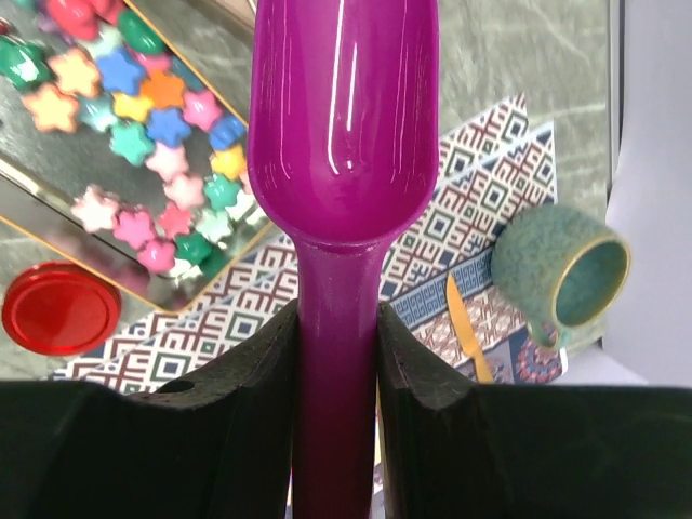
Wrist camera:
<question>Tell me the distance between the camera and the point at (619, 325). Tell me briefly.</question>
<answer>Around 21.7 inches.</answer>
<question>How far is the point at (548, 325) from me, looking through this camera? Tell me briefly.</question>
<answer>14.6 inches.</answer>
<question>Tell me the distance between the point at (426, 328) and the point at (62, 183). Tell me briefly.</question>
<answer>Best guess: 12.6 inches.</answer>
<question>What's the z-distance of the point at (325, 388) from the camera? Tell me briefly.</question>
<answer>It's roughly 4.6 inches from the lens.</answer>
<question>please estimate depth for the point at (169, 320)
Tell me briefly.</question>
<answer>12.2 inches, roughly.</answer>
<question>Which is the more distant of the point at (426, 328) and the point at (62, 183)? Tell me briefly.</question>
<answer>I'd go with the point at (426, 328).</answer>
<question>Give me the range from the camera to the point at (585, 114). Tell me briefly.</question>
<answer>About 15.5 inches from the camera.</answer>
